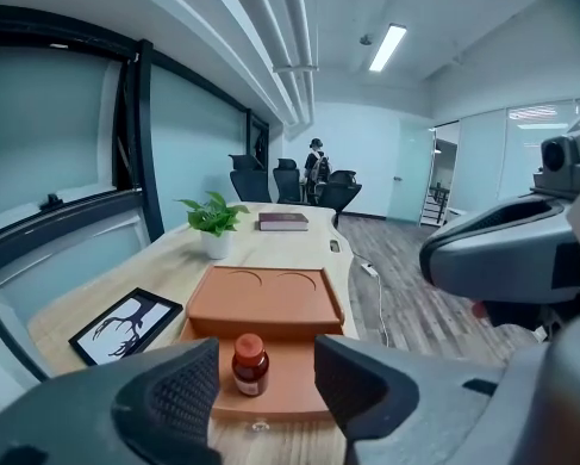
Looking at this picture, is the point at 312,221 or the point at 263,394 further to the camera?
the point at 312,221

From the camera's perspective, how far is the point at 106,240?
2.143 ft

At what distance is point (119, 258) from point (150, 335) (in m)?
0.860

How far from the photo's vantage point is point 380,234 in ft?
10.394

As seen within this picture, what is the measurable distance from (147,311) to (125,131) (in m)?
0.996

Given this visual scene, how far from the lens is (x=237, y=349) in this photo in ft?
0.503

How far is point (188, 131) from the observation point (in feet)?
4.055

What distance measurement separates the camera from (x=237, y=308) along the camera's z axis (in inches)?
10.20

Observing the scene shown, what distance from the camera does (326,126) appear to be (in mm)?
3628

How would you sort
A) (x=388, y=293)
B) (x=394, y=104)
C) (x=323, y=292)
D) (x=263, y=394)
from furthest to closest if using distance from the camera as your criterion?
1. (x=394, y=104)
2. (x=388, y=293)
3. (x=323, y=292)
4. (x=263, y=394)

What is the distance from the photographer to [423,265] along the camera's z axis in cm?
8.4

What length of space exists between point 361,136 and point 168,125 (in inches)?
146.99

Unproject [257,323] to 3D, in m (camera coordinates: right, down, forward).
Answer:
(-0.045, 0.133, 0.240)

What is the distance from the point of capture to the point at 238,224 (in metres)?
0.855

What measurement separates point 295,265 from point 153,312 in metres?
0.399

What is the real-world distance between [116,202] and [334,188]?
1605 mm

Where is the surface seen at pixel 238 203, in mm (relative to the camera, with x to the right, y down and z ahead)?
(-384, -226, 1327)

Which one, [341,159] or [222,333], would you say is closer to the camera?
[222,333]

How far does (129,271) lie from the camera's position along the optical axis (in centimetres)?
40.9

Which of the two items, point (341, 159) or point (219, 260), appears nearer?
point (219, 260)

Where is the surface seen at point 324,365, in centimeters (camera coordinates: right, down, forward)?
(1.9, 6.6, 7.6)

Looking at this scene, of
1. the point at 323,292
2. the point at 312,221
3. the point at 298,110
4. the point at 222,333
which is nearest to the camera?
the point at 222,333

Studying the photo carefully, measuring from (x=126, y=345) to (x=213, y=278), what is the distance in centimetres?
20.5
